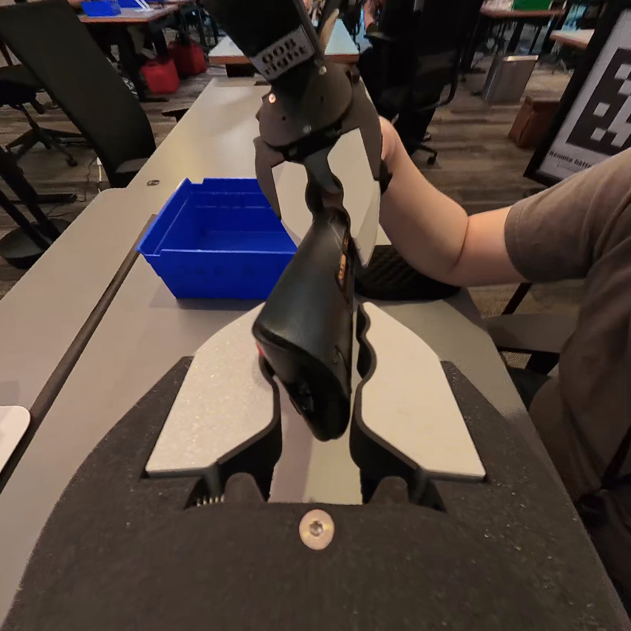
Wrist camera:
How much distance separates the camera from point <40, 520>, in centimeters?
About 28.2cm.
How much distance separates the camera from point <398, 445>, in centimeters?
About 6.6cm.
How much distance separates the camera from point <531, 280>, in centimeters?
About 36.8cm.
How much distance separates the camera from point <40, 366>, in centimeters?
About 39.7cm.
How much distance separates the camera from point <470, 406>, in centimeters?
About 7.7cm.
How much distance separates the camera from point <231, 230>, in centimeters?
About 59.5cm.
